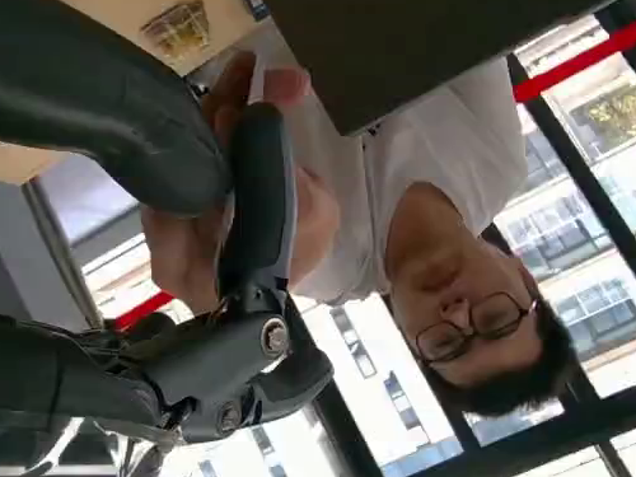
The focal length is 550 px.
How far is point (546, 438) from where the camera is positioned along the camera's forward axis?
330.8cm

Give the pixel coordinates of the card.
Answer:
(256, 92)

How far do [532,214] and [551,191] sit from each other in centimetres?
16.6

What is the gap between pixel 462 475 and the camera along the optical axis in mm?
3402

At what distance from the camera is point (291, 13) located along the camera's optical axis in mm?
328

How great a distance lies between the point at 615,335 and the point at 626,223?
2.035ft

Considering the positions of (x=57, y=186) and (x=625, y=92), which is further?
(x=625, y=92)

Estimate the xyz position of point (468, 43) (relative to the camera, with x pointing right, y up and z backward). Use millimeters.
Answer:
(77, 102, -299)

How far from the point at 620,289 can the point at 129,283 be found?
3.220 m

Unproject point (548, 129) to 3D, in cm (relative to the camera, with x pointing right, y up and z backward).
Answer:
(131.7, 63.9, -339.8)

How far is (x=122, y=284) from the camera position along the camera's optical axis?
4.127 metres

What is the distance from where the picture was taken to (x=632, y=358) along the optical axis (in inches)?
129.05

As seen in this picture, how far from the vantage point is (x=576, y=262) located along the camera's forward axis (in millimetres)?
3354

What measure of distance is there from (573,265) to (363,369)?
4.492 ft

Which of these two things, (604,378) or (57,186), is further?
(604,378)

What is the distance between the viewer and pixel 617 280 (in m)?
3.311

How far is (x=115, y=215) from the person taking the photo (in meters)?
3.436

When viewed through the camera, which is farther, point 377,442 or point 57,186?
point 377,442
